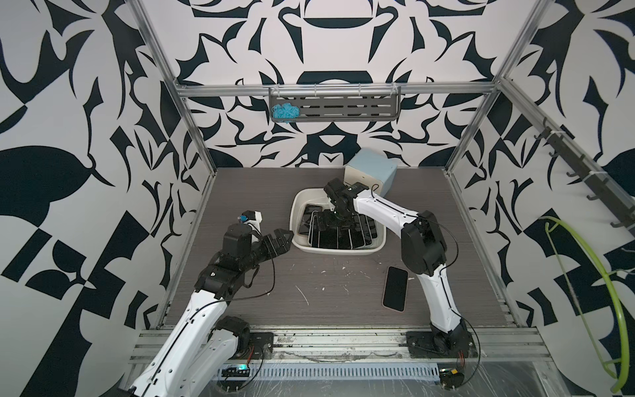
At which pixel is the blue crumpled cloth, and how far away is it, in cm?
(286, 112), 92.2 cm
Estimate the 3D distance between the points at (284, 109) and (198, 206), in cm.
61.0
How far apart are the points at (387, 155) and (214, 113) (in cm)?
79.8
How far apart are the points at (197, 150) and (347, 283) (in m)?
0.866
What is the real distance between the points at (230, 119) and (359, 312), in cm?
90.0
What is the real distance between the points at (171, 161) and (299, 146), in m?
0.525
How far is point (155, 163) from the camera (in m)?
0.857
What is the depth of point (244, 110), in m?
1.023
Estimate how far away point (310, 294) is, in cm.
85.4
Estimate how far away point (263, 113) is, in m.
1.026
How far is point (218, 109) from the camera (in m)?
1.016
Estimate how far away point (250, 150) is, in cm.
118.1
